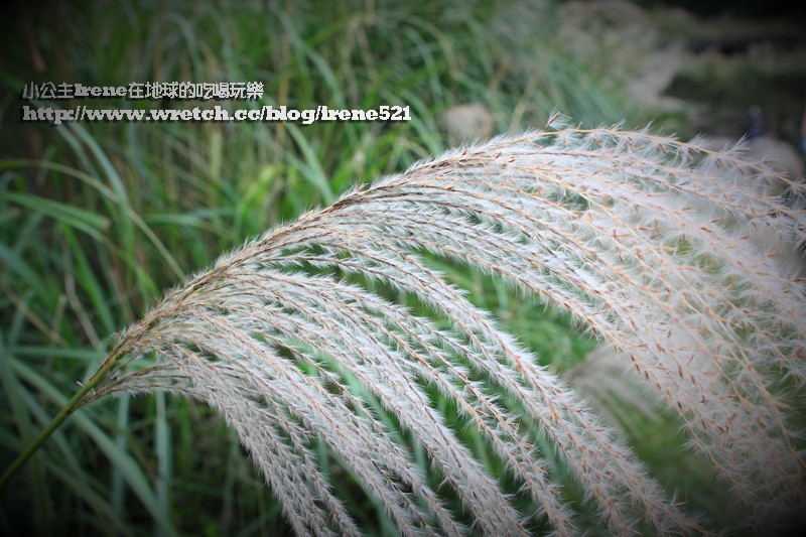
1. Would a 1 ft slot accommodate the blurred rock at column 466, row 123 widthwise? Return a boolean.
true
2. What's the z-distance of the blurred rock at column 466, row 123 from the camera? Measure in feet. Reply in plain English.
Around 7.0 ft.
